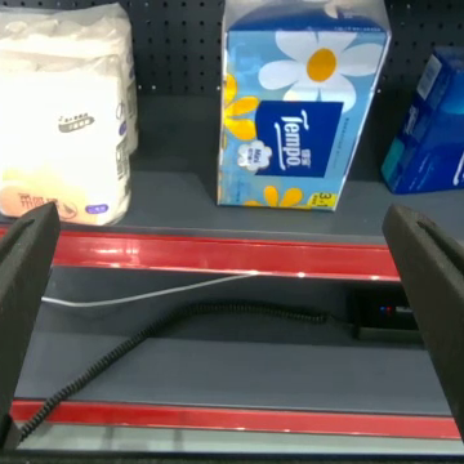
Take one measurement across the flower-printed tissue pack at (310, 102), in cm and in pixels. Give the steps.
Real span ~ 13.1 cm
Opposite edges: (223, 100), (369, 105)
Span in the image = sqrt((369 - 223)**2 + (105 - 100)**2) = 146 px
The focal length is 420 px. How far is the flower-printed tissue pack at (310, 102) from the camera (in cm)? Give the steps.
Distance = focal length * real span / span in the image = 420 * 13.1 / 146 = 37.7 cm
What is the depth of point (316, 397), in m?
0.74
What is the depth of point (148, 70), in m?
0.62
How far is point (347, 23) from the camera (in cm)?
34.3
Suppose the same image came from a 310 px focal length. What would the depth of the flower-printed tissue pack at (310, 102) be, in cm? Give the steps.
Distance = focal length * real span / span in the image = 310 * 13.1 / 146 = 27.8 cm
